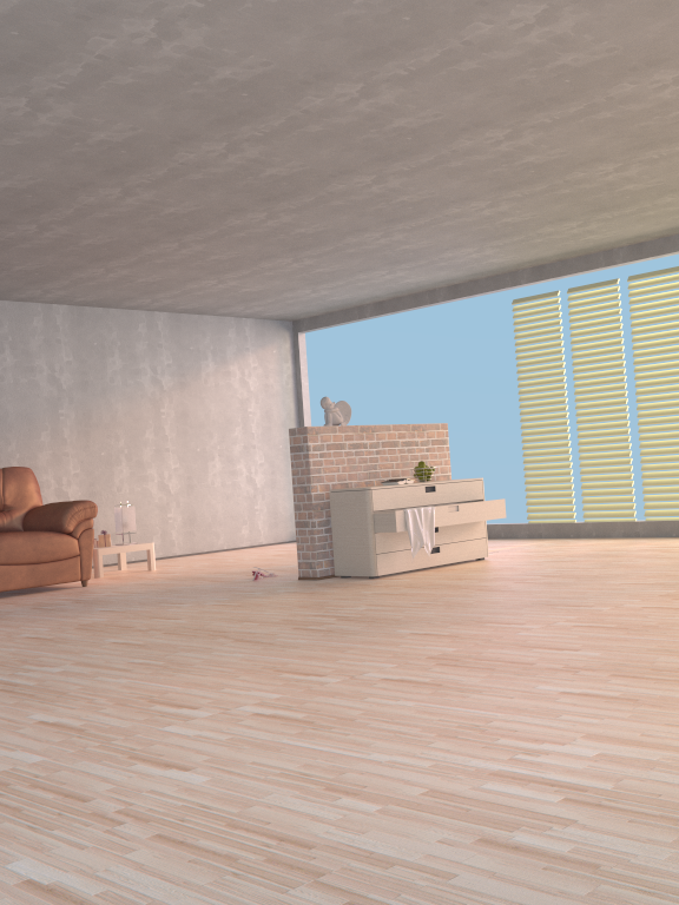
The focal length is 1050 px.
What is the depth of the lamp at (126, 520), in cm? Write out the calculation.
Edges: (124, 502), (126, 543)
Real size ~ 35.9 cm
Size in pixels = sqrt((126 - 124)**2 + (543 - 502)**2) = 41 px
Depth = focal length * real size / size in pixels = 1050 * 35.9 / 41 = 919.4 cm
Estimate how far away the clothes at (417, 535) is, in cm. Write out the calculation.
Edges: (421, 506), (426, 553)
Real size ~ 31.8 cm
Size in pixels = sqrt((426 - 421)**2 + (553 - 506)**2) = 47 px
Depth = focal length * real size / size in pixels = 1050 * 31.8 / 47 = 710.4 cm
